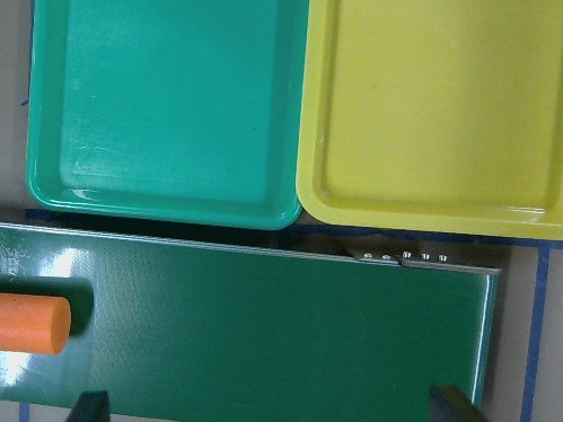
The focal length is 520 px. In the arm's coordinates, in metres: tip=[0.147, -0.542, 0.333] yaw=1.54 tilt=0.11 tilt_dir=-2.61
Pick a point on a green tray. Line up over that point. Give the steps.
Green tray: at (168, 59)
Going straight down, the gripper lands at: (263, 277)
Gap right in the image ≈ -0.084 m
Gap up in the image ≈ 0.195 m
Image right, in the arm's axes = (cos(yaw), sin(yaw)) = (cos(1.54), sin(1.54)) = (0.031, 1.000)
Image up, in the arm's axes = (-sin(yaw), cos(yaw)) = (-1.000, 0.031)
Move = gap right · image right + gap up · image up = -0.084 · (0.031, 1.000) + 0.195 · (-1.000, 0.031) = (-0.198, -0.078) m
Goal = tip + move = (0.147, -0.542) + (-0.198, -0.078) = (-0.051, -0.620) m
Length of the move = √((-0.198)² + (-0.078)²) = 0.213 m
Lined up to begin with (within 0.02 m)? 0.213 ≥ 0.02, so no
